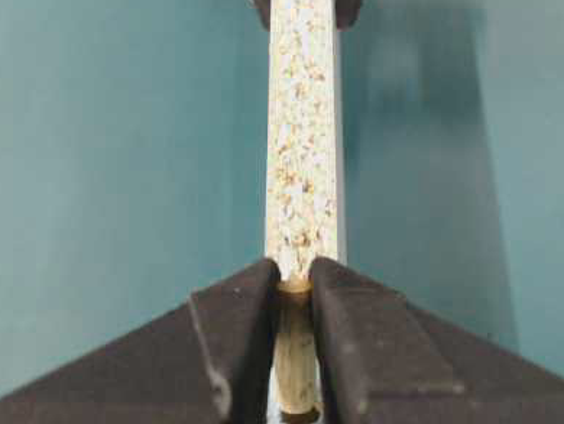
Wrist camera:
In this image, which is closer: the spot at pixel x=90, y=239 or the rod @ x=297, y=369?
The rod @ x=297, y=369 is closer to the camera.
Which one is deeper in the image, the spot at pixel x=528, y=209 or the spot at pixel x=104, y=42?
That would be the spot at pixel x=104, y=42.
distance camera the spot at pixel x=302, y=337
Use inches.
Its depth is about 6.3 inches.
Say which is more distant from the camera: the spot at pixel x=64, y=133 or the spot at pixel x=423, y=282.
The spot at pixel x=64, y=133.
Report the depth value at the spot at pixel x=405, y=64. Use inches.
The depth is 11.9 inches.
In the actual world, the rod @ x=297, y=369 is how far from the spot at pixel x=64, y=133 in inches?
I'd say 6.5 inches.
Straight-line distance, the spot at pixel x=104, y=42 to the spot at pixel x=423, y=282 in inches?
approx 5.7 inches
